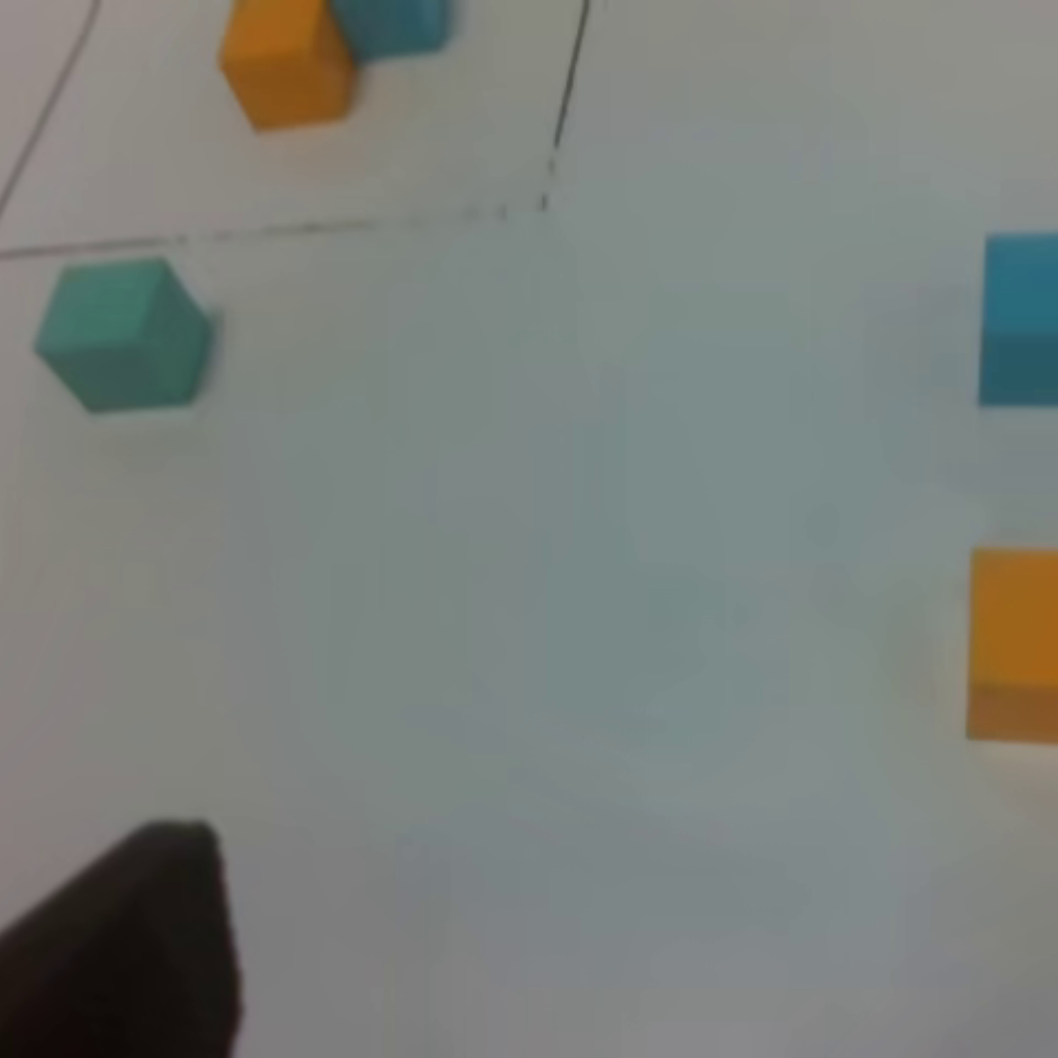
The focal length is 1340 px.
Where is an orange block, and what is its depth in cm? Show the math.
Location: (1050, 644)
Edge pixels: (1050, 744), (1057, 553)
Span in pixels = √((1057 - 1050)² + (744 - 553)²) = 191 px
Real span ≈ 5.1 cm
Distance = focal length · real span / span in pixels = 1340 · 5.1 / 191 = 35.8 cm
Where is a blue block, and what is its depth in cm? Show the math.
Location: (1050, 320)
Edge pixels: (1050, 404), (1054, 234)
Span in pixels = √((1054 - 1050)² + (404 - 234)²) = 170 px
Real span ≈ 5.2 cm
Distance = focal length · real span / span in pixels = 1340 · 5.2 / 170 = 41.0 cm
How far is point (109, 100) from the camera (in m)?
0.602
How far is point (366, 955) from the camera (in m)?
0.362
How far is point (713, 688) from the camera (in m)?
0.390
